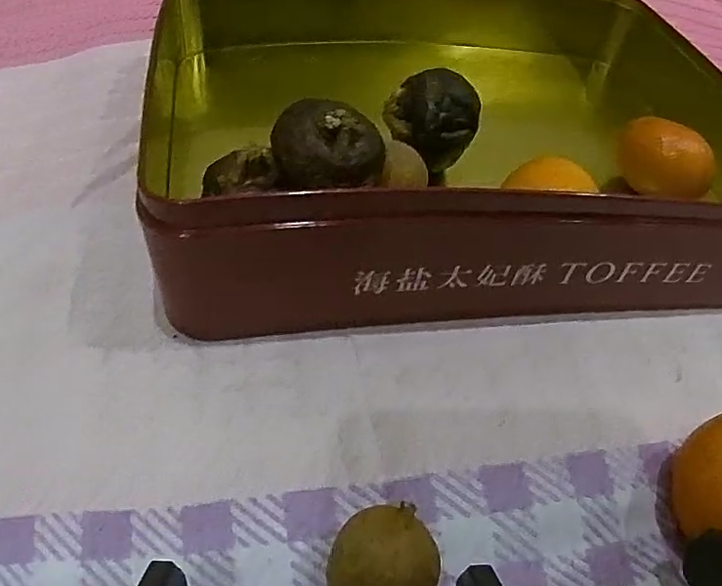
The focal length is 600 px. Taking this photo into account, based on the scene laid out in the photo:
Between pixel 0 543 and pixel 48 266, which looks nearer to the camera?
pixel 0 543

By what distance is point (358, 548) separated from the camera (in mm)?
117

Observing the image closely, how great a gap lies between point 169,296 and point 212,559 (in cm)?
7.1

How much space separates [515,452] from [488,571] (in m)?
0.050

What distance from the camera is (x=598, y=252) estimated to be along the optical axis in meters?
0.165

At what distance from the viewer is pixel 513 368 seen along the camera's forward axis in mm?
172

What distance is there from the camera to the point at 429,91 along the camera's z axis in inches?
7.84

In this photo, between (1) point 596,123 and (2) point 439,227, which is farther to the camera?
(1) point 596,123

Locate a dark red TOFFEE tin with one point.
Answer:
(511, 275)

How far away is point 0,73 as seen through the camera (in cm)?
26.7

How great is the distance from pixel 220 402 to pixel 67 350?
5.1 cm

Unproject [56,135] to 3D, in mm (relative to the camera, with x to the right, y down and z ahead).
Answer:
(-127, -74, 229)

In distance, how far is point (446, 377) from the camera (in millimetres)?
168

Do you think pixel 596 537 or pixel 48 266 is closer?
pixel 596 537

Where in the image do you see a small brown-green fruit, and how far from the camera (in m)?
(383, 577), 0.113 m

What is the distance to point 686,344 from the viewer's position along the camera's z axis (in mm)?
187

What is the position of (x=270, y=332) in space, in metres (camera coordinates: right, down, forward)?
(-0.026, 0.011, 0.169)

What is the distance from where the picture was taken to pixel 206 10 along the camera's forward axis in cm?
25.4

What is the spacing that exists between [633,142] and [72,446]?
0.223m
